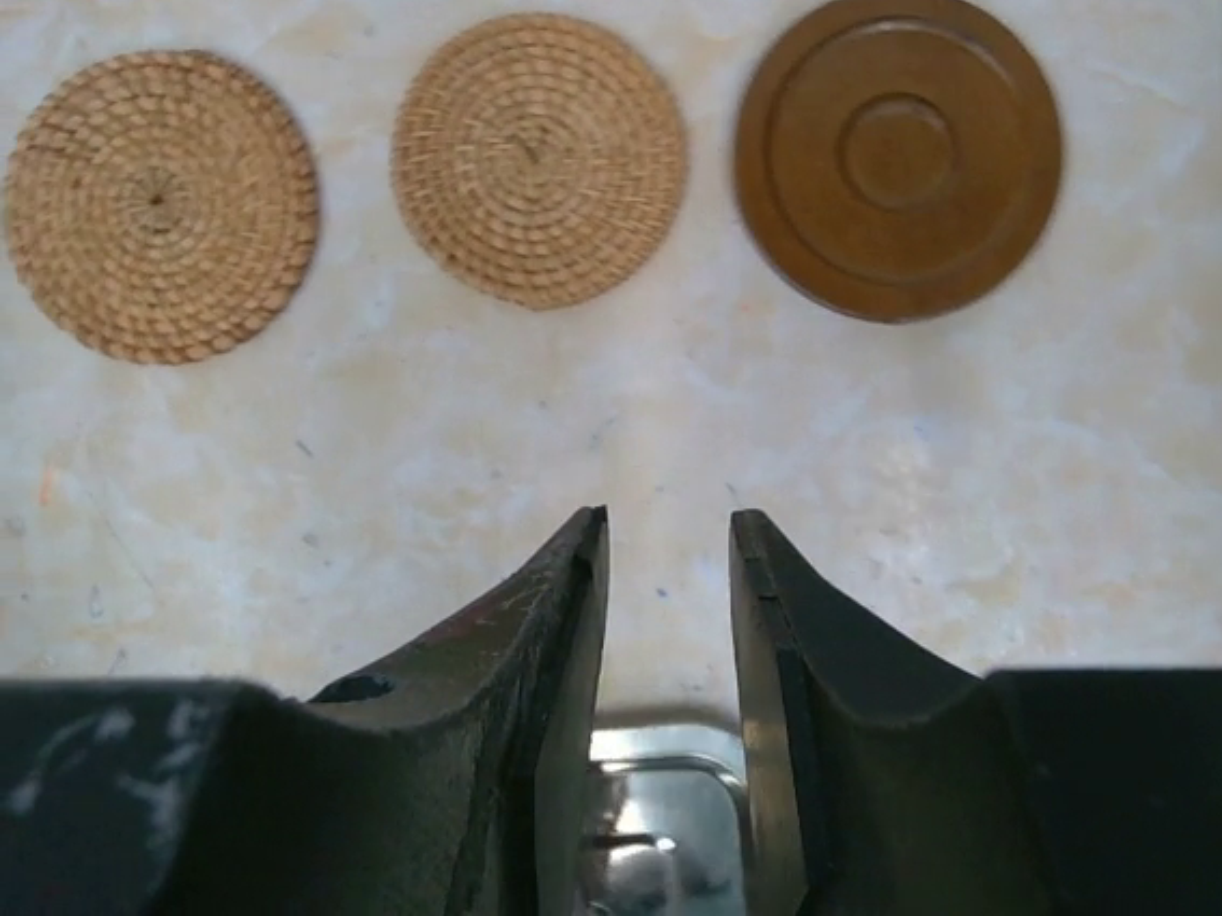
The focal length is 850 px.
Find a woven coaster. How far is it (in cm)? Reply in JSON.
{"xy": [160, 184], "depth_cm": 28.4}
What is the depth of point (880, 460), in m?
0.286
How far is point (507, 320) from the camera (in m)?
0.287
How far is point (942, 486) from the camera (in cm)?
28.6
